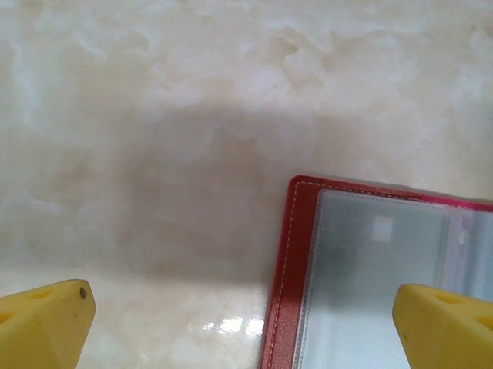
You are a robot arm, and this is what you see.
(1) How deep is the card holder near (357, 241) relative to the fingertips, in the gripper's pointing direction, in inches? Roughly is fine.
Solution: 2
